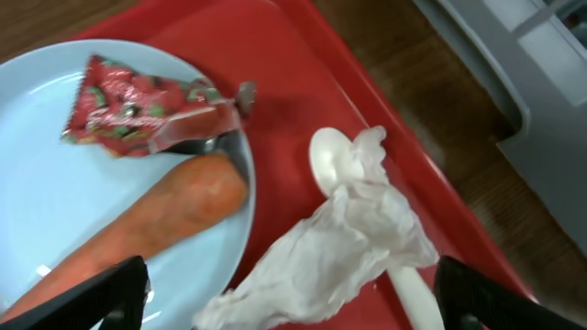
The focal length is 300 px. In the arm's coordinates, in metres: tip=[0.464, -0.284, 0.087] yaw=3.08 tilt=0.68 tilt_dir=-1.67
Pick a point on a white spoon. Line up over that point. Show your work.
White spoon: pixel (331, 165)
Spot straight below the gripper: (287, 259)
Gap right in the image ~ 0.026 m
Gap up in the image ~ 0.053 m
Image right, in the arm's axes = (cos(yaw), sin(yaw)) = (cos(3.08), sin(3.08)) = (-0.998, 0.062)
Image up, in the arm's axes = (-sin(yaw), cos(yaw)) = (-0.062, -0.998)
Move = gap right * image right + gap up * image up = 0.026 * (-0.998, 0.062) + 0.053 * (-0.062, -0.998) = (-0.029, -0.051) m
Target = tip + move = (0.464, -0.284) + (-0.029, -0.051) = (0.435, -0.335) m
Length of the move = sqrt((-0.029)**2 + (-0.051)**2) = 0.059 m
Lined up to begin with (within 0.02 m)? 0.059 >= 0.02, so no
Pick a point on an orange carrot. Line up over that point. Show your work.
Orange carrot: pixel (157, 220)
Spot straight below the gripper: (287, 259)
Gap right in the image ~ -0.063 m
Gap up in the image ~ 0.017 m
Image right, in the arm's axes = (cos(yaw), sin(yaw)) = (cos(3.08), sin(3.08)) = (-0.998, 0.062)
Image up, in the arm's axes = (-sin(yaw), cos(yaw)) = (-0.062, -0.998)
Move = gap right * image right + gap up * image up = -0.063 * (-0.998, 0.062) + 0.017 * (-0.062, -0.998) = (0.062, -0.021) m
Target = tip + move = (0.464, -0.284) + (0.062, -0.021) = (0.526, -0.305) m
Length of the move = sqrt(0.062**2 + (-0.021)**2) = 0.065 m
Lined up to begin with (within 0.02 m)? 0.065 >= 0.02, so no
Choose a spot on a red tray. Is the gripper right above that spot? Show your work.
Red tray: pixel (303, 74)
Spot straight below the gripper: (287, 259)
Gap right in the image ~ 0.009 m
Gap up in the image ~ 0.117 m
Image right, in the arm's axes = (cos(yaw), sin(yaw)) = (cos(3.08), sin(3.08)) = (-0.998, 0.062)
Image up, in the arm's axes = (-sin(yaw), cos(yaw)) = (-0.062, -0.998)
Move = gap right * image right + gap up * image up = 0.009 * (-0.998, 0.062) + 0.117 * (-0.062, -0.998) = (-0.016, -0.116) m
Target = tip + move = (0.464, -0.284) + (-0.016, -0.116) = (0.448, -0.400) m
Length of the move = sqrt((-0.016)**2 + (-0.116)**2) = 0.117 m
Lined up (within 0.02 m)? 0.117 >= 0.02, so no
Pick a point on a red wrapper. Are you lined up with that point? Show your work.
Red wrapper: pixel (138, 104)
Spot straight below the gripper: (287, 259)
Gap right in the image ~ -0.091 m
Gap up in the image ~ 0.086 m
Image right, in the arm's axes = (cos(yaw), sin(yaw)) = (cos(3.08), sin(3.08)) = (-0.998, 0.062)
Image up, in the arm's axes = (-sin(yaw), cos(yaw)) = (-0.062, -0.998)
Move = gap right * image right + gap up * image up = -0.091 * (-0.998, 0.062) + 0.086 * (-0.062, -0.998) = (0.085, -0.091) m
Target = tip + move = (0.464, -0.284) + (0.085, -0.091) = (0.549, -0.375) m
Length of the move = sqrt(0.085**2 + (-0.091)**2) = 0.125 m
Lined up (within 0.02 m)? 0.125 >= 0.02, so no
